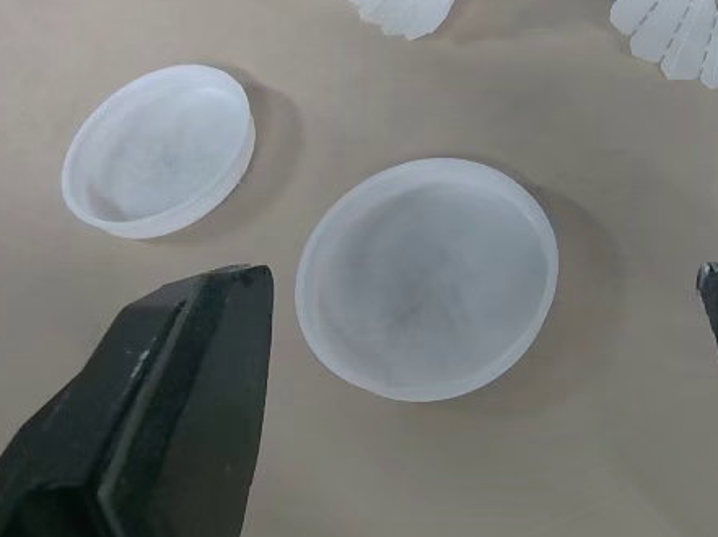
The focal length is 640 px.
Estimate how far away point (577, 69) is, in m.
0.189
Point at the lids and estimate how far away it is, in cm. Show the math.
Pixel: (160, 148)
Edge pixels: (71, 212), (246, 96)
Span in the image = sqrt((246 - 71)^2 + (212 - 96)^2) = 210 px
True span ≈ 6.7 cm
Depth = focal length * true span / span in the image = 640 * 6.7 / 210 = 20.4 cm
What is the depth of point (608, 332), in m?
0.142
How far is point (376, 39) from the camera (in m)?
0.219
